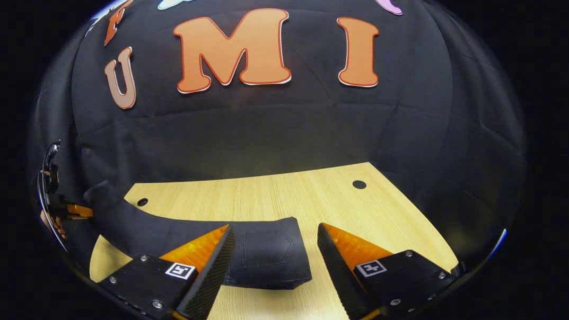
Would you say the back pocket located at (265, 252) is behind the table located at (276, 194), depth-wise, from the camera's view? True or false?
False
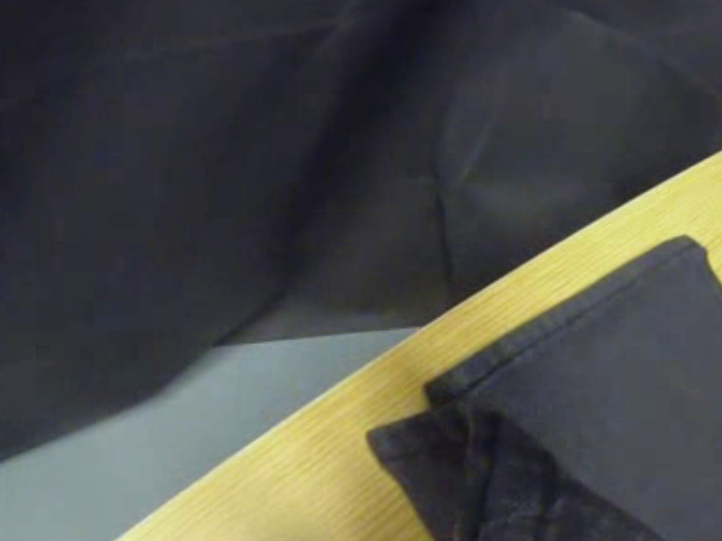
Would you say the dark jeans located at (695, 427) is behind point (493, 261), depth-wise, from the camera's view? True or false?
False
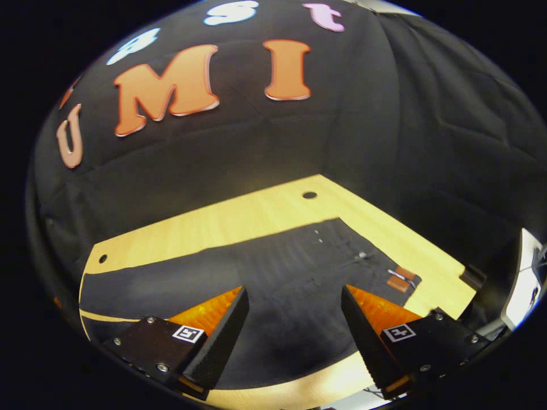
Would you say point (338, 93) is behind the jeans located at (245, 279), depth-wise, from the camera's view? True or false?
True
